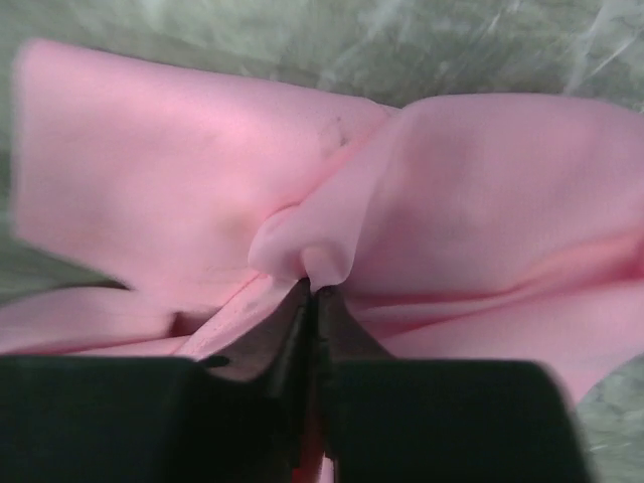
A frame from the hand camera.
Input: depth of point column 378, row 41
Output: Approximately 0.118 m
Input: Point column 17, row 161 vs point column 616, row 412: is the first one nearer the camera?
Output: Yes
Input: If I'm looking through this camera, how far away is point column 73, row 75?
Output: Approximately 0.112 m
